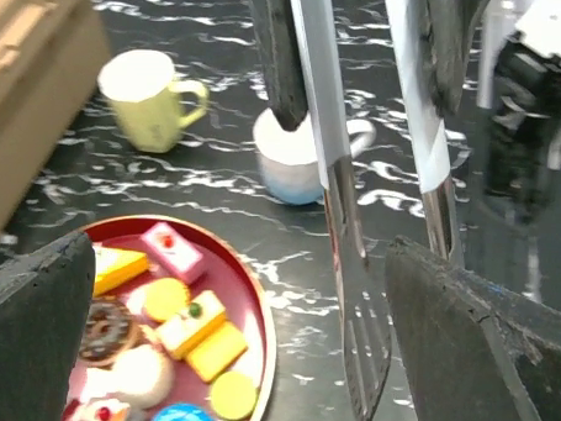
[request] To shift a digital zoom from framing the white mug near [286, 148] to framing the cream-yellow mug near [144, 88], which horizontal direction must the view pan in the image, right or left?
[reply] left
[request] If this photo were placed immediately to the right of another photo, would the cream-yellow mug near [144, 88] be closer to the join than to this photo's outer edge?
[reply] yes
